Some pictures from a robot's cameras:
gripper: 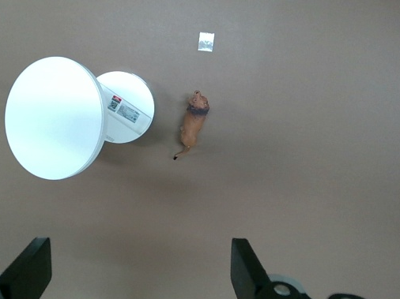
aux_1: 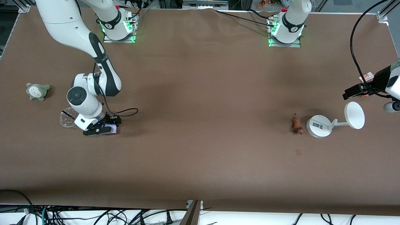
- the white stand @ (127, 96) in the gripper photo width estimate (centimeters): 10.1
